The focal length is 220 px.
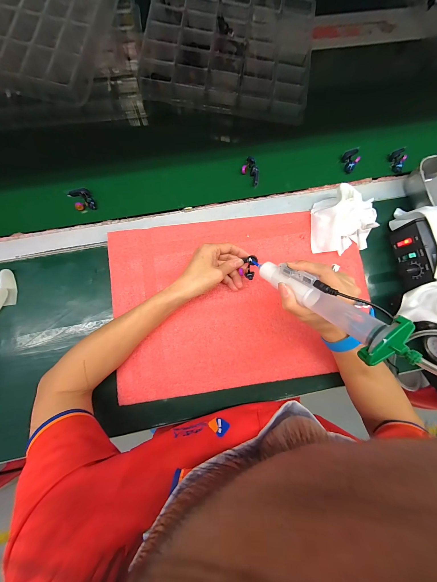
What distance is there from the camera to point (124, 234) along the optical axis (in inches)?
14.04

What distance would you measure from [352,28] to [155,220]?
56.9cm

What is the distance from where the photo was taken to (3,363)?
33.4 centimetres

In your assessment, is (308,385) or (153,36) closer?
(308,385)

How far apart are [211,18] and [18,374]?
0.697m

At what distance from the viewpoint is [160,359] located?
33.2 centimetres

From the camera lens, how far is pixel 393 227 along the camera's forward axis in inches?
14.51

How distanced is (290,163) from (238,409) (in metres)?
0.766

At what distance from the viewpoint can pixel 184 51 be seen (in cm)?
38.3

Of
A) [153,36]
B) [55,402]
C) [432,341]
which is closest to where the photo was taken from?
[55,402]

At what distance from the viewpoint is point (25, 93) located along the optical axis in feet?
1.151

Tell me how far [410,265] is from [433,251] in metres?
0.034

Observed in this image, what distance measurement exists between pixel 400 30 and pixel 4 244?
882 mm

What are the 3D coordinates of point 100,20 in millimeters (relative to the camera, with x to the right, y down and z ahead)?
(-192, -439, 351)

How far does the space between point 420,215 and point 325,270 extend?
0.240m

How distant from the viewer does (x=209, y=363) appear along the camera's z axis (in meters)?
0.333

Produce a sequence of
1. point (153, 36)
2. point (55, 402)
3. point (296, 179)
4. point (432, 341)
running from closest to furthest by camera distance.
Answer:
point (55, 402), point (432, 341), point (153, 36), point (296, 179)

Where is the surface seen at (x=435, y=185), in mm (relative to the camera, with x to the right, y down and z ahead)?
(353, -173, 353)

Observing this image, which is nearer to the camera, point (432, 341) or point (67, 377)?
point (67, 377)

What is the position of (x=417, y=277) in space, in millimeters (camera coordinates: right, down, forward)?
(314, -21, 342)

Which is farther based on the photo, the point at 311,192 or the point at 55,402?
the point at 311,192

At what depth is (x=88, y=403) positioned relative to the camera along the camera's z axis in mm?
289

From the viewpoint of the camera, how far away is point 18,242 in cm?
35.9
